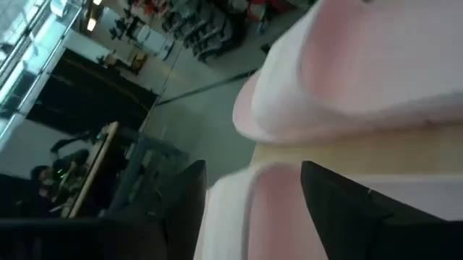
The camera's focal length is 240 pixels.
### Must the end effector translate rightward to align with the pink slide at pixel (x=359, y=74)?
yes

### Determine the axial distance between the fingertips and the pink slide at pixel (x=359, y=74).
approximately 2.1 inches

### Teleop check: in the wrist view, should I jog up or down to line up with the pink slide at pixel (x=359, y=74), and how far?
up: 1.5 inches

